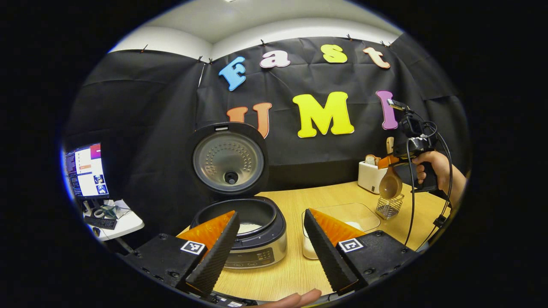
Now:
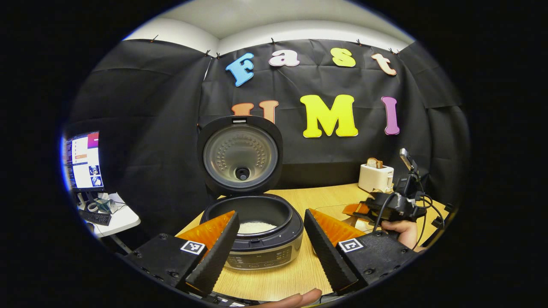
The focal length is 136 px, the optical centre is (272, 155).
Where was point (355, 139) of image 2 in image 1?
[352, 136]
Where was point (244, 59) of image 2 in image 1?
[235, 63]
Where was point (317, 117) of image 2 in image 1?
[311, 117]
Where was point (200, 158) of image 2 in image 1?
[191, 164]
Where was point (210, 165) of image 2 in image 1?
[200, 171]
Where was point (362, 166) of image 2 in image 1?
[360, 163]
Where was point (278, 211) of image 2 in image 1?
[264, 213]
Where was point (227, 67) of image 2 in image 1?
[220, 72]
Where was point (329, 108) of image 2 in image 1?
[323, 106]
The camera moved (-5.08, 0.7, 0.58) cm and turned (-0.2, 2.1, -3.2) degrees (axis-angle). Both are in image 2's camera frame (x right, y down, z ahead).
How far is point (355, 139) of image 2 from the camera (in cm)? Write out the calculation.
Same point in image 1: (352, 136)
Lens distortion: too large to triangulate
Depth ≈ 69.4 cm
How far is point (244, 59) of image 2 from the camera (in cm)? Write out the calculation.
Same point in image 1: (235, 63)
Lens distortion: too large to triangulate
Depth ≈ 78.7 cm
